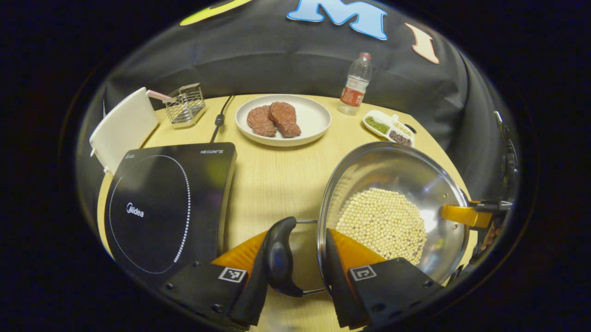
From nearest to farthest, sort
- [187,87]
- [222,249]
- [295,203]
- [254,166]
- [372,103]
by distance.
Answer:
[222,249], [295,203], [254,166], [187,87], [372,103]

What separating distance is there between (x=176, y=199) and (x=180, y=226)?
1.50 inches

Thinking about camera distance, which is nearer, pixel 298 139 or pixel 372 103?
pixel 298 139

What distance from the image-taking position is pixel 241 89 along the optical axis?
0.394m

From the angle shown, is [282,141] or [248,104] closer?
[282,141]

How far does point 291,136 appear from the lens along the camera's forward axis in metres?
0.262

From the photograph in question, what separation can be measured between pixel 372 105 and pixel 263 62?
1.378 ft

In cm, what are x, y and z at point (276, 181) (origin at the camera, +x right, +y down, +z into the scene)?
(-2.8, 2.3, 21.5)

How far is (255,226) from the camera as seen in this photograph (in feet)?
0.549

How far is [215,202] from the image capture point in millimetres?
134

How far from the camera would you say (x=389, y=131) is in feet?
1.010

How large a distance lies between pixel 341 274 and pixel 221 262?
8.1 centimetres

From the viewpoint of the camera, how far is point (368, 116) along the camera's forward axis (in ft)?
1.144

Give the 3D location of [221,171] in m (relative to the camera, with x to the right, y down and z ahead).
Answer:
(-0.087, 0.004, 0.160)

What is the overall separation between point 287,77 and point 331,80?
14.2 centimetres

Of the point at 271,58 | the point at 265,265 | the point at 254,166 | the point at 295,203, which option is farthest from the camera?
the point at 271,58

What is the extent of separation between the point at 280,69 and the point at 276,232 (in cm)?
46.3

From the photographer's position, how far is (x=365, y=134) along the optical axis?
12.54 inches

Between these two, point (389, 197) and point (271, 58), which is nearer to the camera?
point (389, 197)

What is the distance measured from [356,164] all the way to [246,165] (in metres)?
0.164

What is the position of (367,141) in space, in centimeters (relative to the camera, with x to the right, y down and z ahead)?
(16.3, -6.9, 30.0)

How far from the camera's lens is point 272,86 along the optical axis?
0.401m

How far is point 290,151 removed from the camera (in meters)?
0.258
